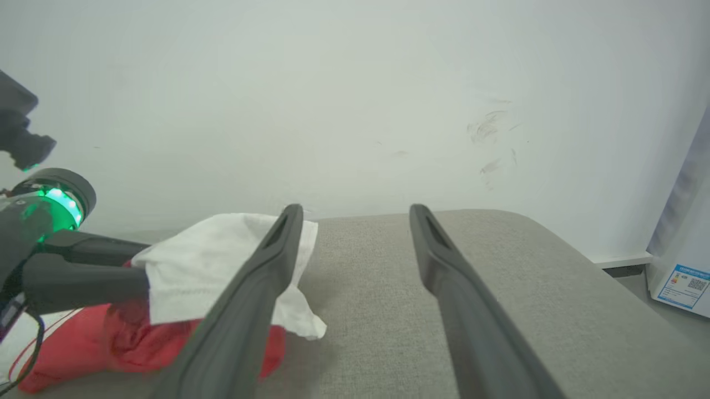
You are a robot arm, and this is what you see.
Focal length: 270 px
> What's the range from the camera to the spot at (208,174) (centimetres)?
59.1 centimetres
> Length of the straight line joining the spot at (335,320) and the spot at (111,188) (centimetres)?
64.4 centimetres
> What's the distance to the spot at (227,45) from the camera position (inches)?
19.5 inches
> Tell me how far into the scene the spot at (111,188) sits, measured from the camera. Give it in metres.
0.595 metres
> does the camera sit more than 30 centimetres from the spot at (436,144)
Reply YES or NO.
YES
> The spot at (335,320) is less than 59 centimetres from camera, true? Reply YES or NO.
YES
